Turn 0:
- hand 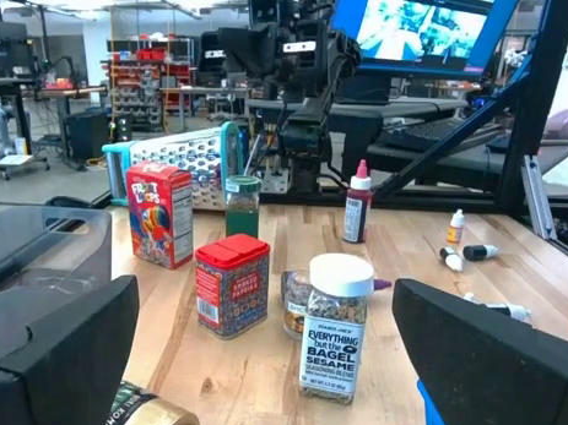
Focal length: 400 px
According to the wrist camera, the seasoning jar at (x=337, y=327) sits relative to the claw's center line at 0.123 m down.
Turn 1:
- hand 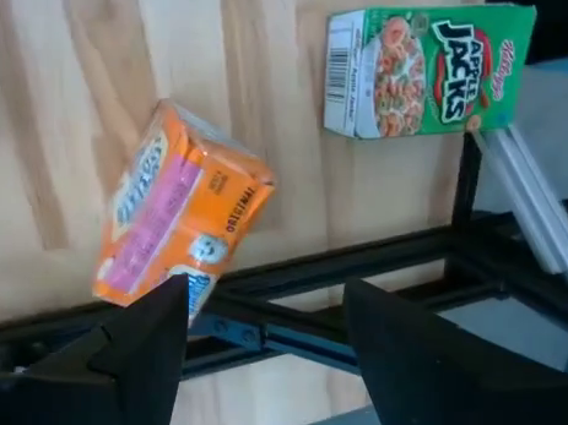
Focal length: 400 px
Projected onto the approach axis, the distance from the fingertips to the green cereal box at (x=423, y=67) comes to 0.153 m.
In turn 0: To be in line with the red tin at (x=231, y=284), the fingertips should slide 0.012 m to the left.
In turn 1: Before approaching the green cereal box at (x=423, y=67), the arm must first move 0.102 m to the right and 0.063 m up.
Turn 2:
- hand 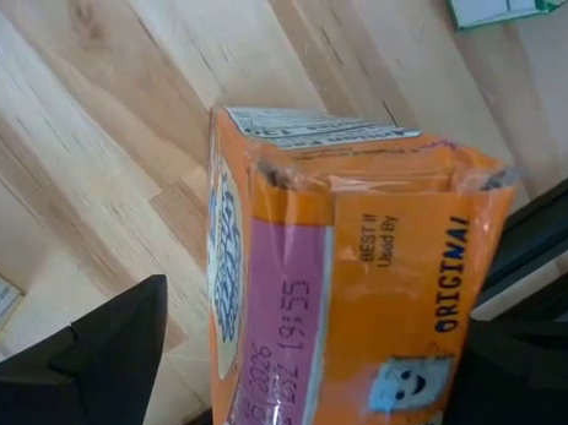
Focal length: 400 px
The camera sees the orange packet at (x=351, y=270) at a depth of 0.056 m.
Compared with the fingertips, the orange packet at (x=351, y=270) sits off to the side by 0.007 m to the right.
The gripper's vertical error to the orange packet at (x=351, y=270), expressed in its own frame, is 0.030 m up.
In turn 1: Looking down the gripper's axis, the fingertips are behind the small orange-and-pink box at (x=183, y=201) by 0.034 m.
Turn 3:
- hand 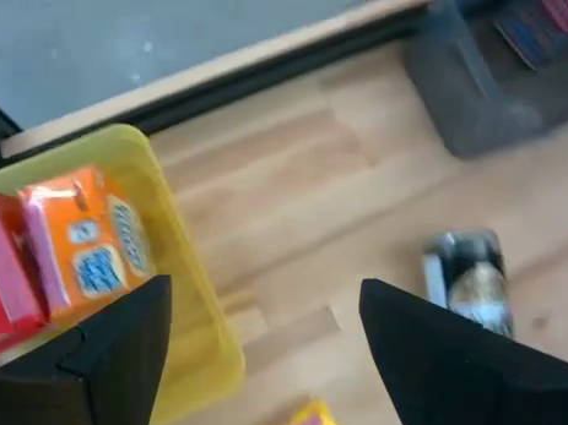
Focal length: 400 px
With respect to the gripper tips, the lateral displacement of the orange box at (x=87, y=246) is 0.077 m to the left.
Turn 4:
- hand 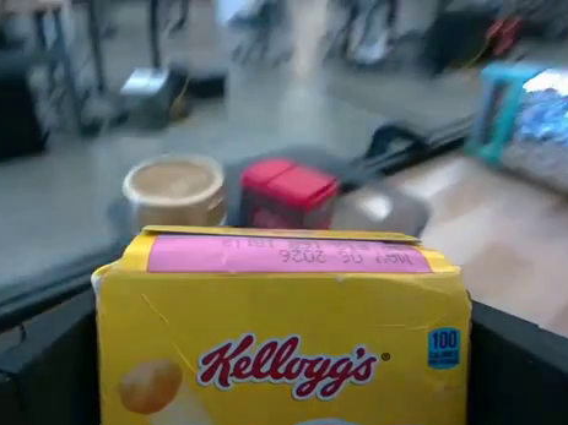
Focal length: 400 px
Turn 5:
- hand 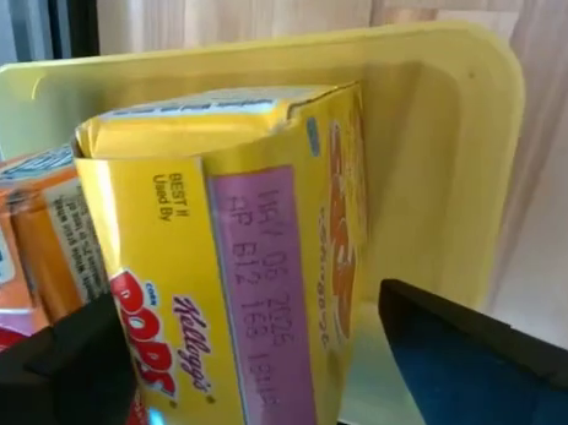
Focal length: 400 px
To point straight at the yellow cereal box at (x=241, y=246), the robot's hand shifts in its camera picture up.
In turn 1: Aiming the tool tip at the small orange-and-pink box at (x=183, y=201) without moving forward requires 0.027 m to the left and 0.016 m up.
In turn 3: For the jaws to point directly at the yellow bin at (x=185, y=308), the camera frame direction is down.
